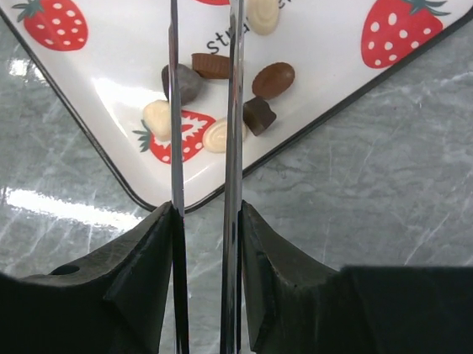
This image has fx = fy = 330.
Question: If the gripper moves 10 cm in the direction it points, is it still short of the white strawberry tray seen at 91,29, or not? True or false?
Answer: true

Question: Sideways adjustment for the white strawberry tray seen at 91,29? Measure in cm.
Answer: Centering the tool tip on the white strawberry tray seen at 91,29 calls for a sideways translation of 10.3 cm left.

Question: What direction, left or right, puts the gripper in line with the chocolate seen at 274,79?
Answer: The lateral correction needed for the chocolate seen at 274,79 is to the right.

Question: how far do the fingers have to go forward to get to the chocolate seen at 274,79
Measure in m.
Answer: Along where the gripper points, the separation between its tips and the chocolate seen at 274,79 is 0.141 m.

